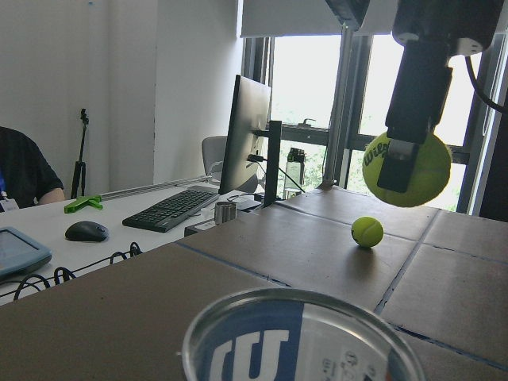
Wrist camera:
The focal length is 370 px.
[request] Give your best guess for how wide the fuzzy neon yellow-green tennis ball at (366, 229) is. Use centimeters. Reply in plain English.
[reply] The breadth of the fuzzy neon yellow-green tennis ball at (366, 229) is about 6.5 centimetres.
[request] Determine the distance from the keyboard at (163, 216) to the mouse at (83, 230). Use centimeters. Reply in plain English.
[reply] Going straight from the keyboard at (163, 216) to the mouse at (83, 230) covers 24.9 centimetres.
[request] Estimate depth: the fuzzy neon yellow-green tennis ball at (366, 229). Use centimeters. Reply in plain English.
[reply] Seen from the camera, the fuzzy neon yellow-green tennis ball at (366, 229) lies at a depth of 78.0 centimetres.
